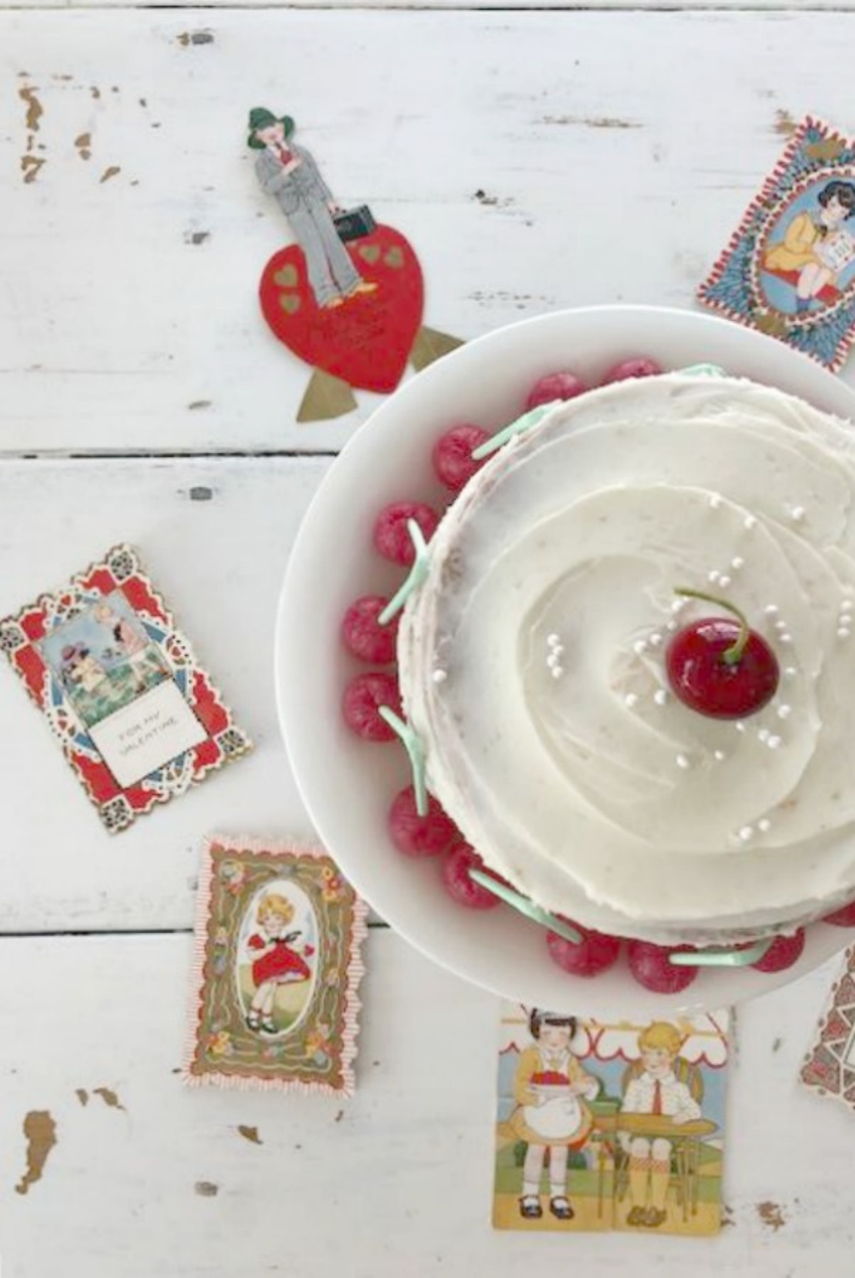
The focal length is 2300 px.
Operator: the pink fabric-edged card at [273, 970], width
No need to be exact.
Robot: approx. 0.06 metres
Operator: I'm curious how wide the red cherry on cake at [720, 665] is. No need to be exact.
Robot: approx. 0.03 metres
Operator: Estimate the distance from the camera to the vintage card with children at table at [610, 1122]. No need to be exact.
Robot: approx. 0.76 metres
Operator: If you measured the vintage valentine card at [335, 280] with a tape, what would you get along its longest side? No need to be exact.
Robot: approx. 0.10 metres
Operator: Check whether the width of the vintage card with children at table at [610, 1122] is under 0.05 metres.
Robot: nope
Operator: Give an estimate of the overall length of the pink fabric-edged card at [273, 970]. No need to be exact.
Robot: approx. 0.08 metres
